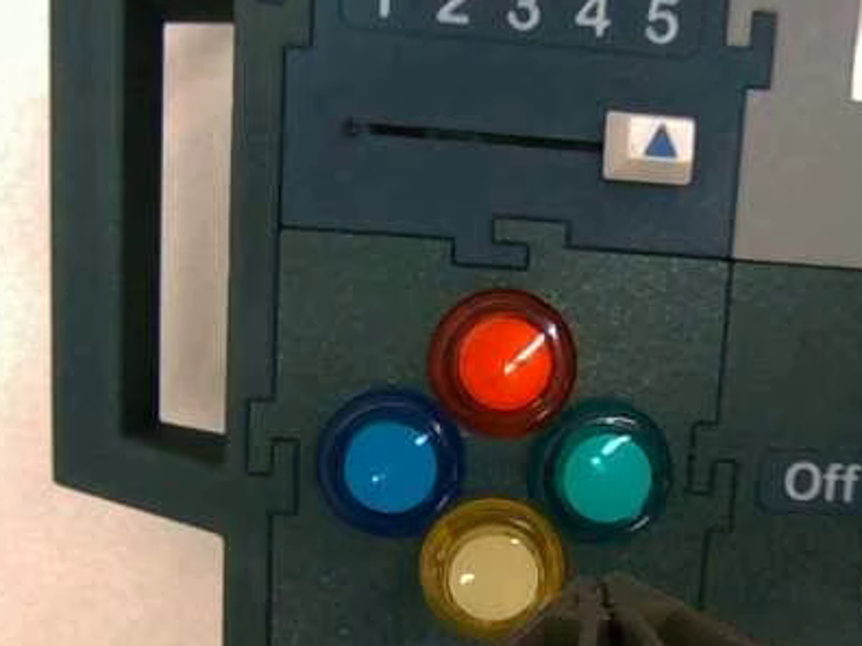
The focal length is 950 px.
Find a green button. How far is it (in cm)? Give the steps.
Location: (604, 473)
Opposite edges: (558, 478), (651, 478)
Apparent span = 651 - 558 = 93 px
Physical span: about 2.1 cm
Distance from the camera = focal length * physical span / apparent span = 950 * 2.1 / 93 = 21.5 cm
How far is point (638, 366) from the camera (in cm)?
21.3
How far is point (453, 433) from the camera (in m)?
0.209
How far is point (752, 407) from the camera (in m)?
0.217
